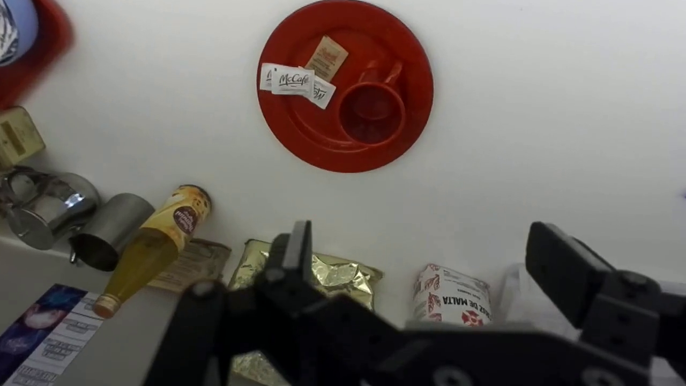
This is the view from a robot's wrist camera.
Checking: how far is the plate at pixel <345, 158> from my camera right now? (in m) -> 0.641
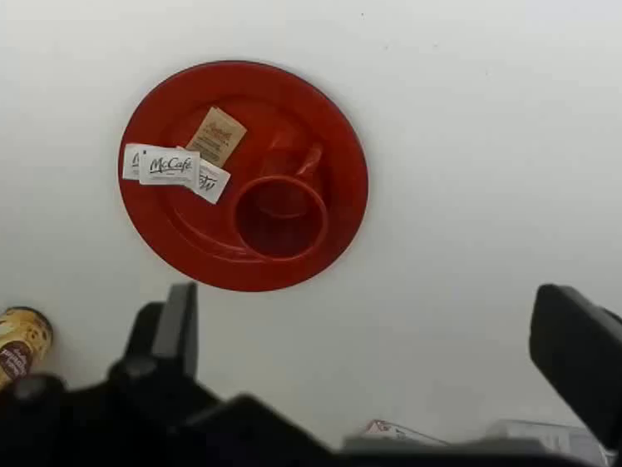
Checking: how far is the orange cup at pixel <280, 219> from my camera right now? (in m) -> 0.652
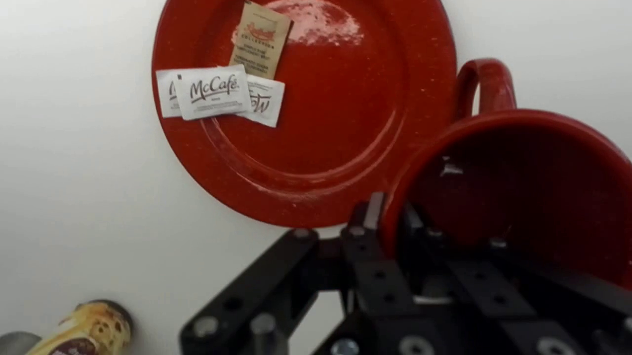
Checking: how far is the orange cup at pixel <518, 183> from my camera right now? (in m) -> 0.188
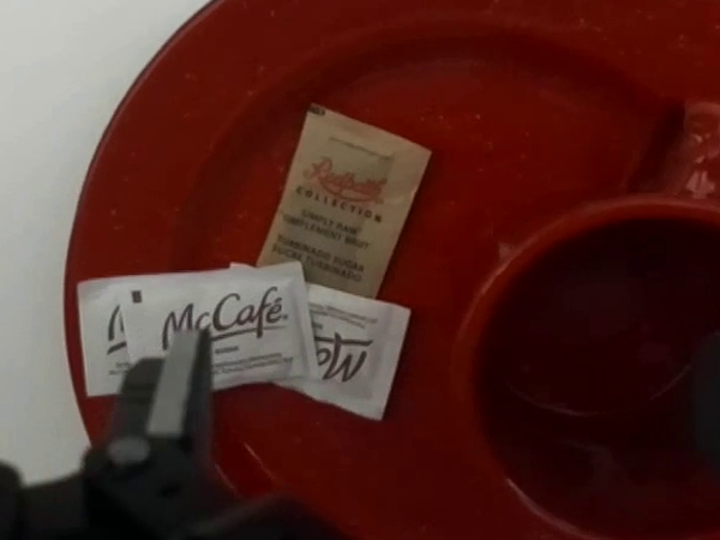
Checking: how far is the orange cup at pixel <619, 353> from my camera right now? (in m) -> 0.297
